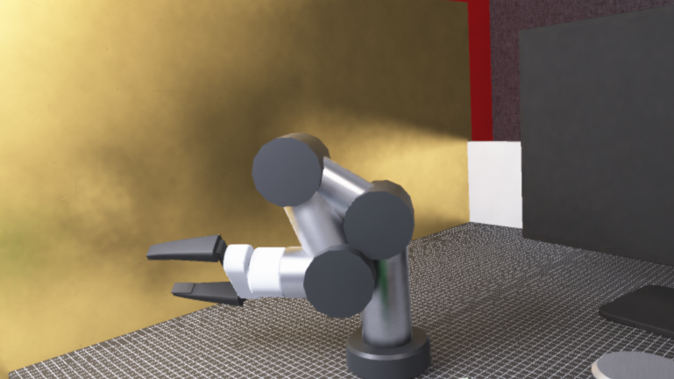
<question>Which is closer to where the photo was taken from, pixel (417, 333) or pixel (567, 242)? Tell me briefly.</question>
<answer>Pixel (417, 333) is the nearer one.</answer>
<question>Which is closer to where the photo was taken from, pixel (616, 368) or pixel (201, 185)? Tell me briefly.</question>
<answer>Pixel (616, 368) is the nearer one.</answer>
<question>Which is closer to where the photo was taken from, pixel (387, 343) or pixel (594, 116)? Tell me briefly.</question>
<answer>Pixel (387, 343) is the nearer one.</answer>
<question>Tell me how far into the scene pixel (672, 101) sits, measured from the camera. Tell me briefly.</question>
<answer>Estimated at 30.4 inches.</answer>
